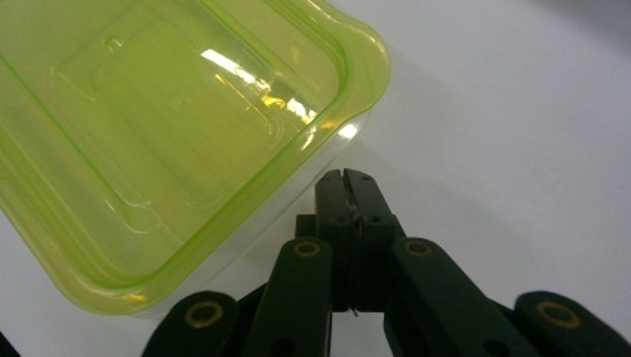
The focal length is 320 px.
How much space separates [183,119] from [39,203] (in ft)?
0.224

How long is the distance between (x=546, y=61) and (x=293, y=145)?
0.404 ft

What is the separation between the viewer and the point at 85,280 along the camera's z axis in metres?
0.122

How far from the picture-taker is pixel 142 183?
5.32 inches

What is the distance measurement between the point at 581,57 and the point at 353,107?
10.9 centimetres

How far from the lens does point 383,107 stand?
14.8 centimetres

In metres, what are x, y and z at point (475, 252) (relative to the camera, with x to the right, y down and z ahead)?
(0.067, 0.031, 0.134)

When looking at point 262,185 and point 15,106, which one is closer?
point 262,185

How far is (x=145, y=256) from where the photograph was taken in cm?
12.8

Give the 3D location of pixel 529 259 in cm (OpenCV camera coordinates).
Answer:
(8.8, 3.4, 13.2)

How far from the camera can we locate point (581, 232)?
133mm

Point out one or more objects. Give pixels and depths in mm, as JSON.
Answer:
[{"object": "yellow-green translucent container", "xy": [164, 125], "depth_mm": 142}]

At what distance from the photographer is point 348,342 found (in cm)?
13.0

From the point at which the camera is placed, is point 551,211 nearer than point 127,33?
Yes

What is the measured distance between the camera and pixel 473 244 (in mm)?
135

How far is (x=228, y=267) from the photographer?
0.413 ft

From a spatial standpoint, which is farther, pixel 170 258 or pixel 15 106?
pixel 15 106

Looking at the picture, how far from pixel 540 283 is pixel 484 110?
0.076 m
